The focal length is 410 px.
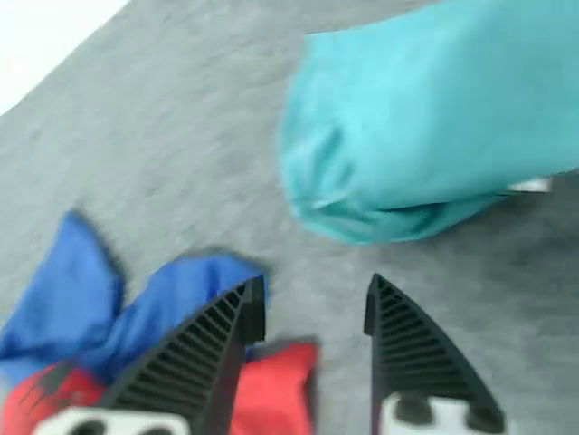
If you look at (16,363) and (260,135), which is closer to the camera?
(260,135)

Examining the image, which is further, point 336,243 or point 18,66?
point 18,66

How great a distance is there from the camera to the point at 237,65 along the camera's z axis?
11.55 inches

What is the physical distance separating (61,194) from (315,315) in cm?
25.9

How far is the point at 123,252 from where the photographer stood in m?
0.310

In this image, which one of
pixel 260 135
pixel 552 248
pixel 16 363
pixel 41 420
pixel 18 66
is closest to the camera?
pixel 552 248

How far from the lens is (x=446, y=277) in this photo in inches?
8.06

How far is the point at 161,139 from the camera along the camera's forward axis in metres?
0.314

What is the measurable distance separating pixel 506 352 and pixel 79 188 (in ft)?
1.089

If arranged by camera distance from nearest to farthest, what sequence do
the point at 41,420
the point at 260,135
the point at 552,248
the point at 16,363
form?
the point at 552,248 < the point at 41,420 < the point at 260,135 < the point at 16,363

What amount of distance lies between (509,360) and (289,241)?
0.418 ft

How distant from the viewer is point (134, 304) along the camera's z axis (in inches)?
11.09

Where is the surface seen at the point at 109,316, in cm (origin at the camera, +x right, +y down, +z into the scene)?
(-12.7, 7.0, 28.9)

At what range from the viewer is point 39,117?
1.305ft

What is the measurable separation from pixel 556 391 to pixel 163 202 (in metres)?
0.258

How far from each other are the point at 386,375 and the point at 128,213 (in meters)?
0.273

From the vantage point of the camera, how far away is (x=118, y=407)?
0.258ft

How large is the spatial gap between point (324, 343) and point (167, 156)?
17.9cm

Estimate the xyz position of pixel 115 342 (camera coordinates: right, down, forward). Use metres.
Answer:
(-0.113, 0.081, 0.269)

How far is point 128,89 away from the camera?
344mm

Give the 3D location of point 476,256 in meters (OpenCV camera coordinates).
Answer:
(0.092, 0.019, 0.200)

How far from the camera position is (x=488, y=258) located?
0.648ft

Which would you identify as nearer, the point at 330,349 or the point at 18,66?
the point at 330,349
